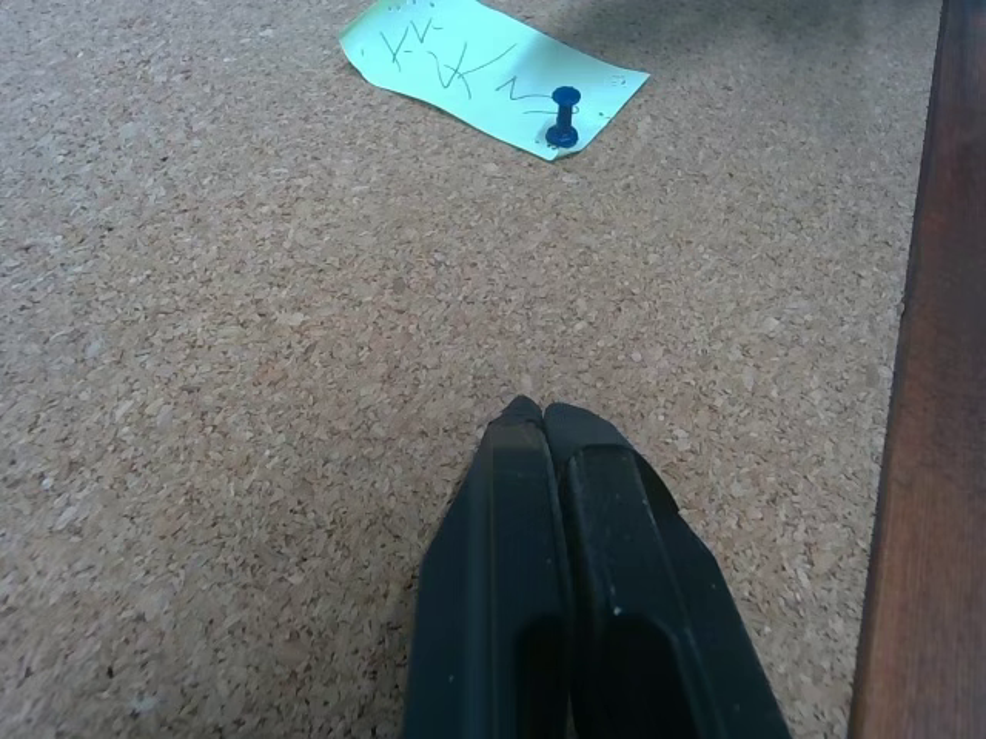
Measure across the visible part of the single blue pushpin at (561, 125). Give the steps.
True size ≈ 1.3 cm
Edges: (560, 147), (565, 87)
Apparent size = √((565 - 560)² + (147 - 87)²) = 60 px
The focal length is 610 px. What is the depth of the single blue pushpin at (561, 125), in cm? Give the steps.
Distance from the camera = focal length · true size / apparent size = 610 · 1.3 / 60 = 13.2 cm
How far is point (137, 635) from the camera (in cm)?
8.3
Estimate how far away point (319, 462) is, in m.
0.099
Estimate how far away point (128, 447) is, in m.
0.098
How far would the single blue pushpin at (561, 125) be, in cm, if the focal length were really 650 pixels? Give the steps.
Distance from the camera = focal length · true size / apparent size = 650 · 1.3 / 60 = 14.1 cm
